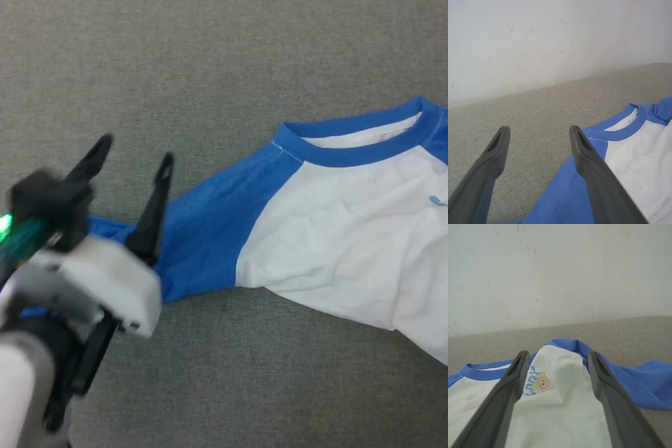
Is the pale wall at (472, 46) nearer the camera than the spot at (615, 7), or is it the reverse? pale wall at (472, 46)
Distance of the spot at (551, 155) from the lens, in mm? 266
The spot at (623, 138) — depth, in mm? 276
